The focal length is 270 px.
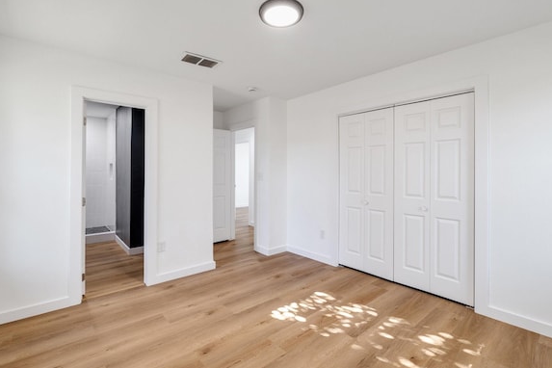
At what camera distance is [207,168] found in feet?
11.8

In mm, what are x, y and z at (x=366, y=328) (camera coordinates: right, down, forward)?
(765, 1227, 2342)

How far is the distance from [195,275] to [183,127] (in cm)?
188

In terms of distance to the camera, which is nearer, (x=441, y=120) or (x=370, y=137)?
(x=441, y=120)

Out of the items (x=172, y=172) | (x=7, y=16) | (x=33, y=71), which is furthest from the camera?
(x=172, y=172)

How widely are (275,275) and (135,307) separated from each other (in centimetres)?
162

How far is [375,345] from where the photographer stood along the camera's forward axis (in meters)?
2.13

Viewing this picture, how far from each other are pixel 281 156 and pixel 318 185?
82cm

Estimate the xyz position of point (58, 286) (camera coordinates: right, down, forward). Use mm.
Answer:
(-2108, 991, 2616)

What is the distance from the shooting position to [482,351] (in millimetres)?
2054

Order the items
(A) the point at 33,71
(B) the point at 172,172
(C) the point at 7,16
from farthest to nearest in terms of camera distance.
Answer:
(B) the point at 172,172 > (A) the point at 33,71 > (C) the point at 7,16

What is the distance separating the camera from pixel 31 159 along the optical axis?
2461mm

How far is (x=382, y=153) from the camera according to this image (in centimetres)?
335

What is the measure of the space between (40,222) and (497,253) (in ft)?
13.8

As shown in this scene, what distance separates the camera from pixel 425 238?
3.01m

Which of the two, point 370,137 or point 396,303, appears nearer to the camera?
point 396,303

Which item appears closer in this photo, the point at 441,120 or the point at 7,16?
the point at 7,16

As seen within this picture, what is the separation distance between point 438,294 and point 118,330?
3086 mm

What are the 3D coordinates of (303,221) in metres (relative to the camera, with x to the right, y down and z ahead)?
(0.44, 0.58, 4.31)

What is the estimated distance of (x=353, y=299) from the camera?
9.46 feet

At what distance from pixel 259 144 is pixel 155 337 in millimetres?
3013

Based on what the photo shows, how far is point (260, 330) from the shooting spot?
7.53 ft

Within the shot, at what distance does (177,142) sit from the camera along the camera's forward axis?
10.9 feet
